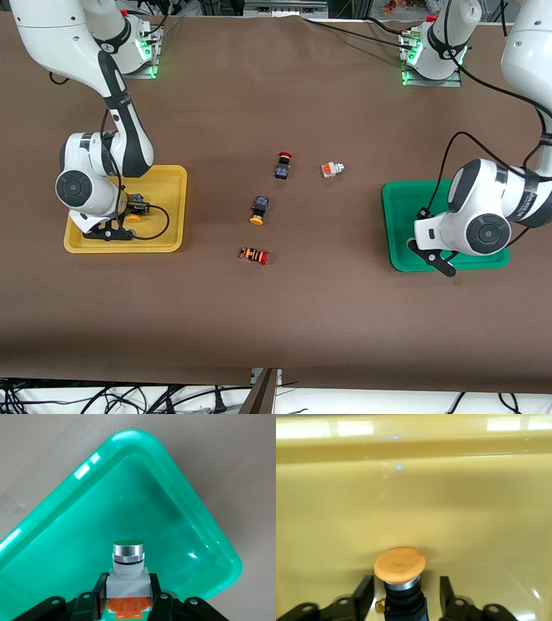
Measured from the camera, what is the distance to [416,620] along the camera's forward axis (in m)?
0.15

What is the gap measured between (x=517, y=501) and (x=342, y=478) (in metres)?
0.14

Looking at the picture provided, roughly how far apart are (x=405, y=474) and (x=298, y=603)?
15.5 cm

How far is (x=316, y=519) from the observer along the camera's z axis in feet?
0.49

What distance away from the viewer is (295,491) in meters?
0.14

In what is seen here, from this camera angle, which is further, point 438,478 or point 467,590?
point 467,590

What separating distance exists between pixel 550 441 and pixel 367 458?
133mm

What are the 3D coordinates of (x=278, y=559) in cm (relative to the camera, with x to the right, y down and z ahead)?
(-11.5, 3.6, 16.0)

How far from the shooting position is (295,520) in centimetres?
15.1

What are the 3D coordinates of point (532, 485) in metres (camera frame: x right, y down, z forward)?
(0.098, -0.026, 0.148)

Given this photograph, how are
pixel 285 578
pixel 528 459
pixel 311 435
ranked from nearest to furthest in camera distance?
1. pixel 311 435
2. pixel 528 459
3. pixel 285 578

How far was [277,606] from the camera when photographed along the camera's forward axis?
174 mm

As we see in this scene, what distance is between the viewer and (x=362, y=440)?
0.12 meters

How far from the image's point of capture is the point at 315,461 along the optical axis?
13.5 cm

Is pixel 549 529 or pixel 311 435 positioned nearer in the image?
pixel 311 435

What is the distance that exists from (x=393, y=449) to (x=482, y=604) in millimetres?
169

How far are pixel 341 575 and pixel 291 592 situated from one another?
49 mm

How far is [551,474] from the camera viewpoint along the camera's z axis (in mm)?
146

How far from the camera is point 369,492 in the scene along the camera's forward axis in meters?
0.15

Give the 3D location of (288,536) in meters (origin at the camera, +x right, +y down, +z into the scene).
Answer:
(-0.104, 0.016, 0.154)

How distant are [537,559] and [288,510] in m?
0.22

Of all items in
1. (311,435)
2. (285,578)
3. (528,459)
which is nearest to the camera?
(311,435)

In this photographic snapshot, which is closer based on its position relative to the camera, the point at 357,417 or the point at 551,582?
the point at 357,417
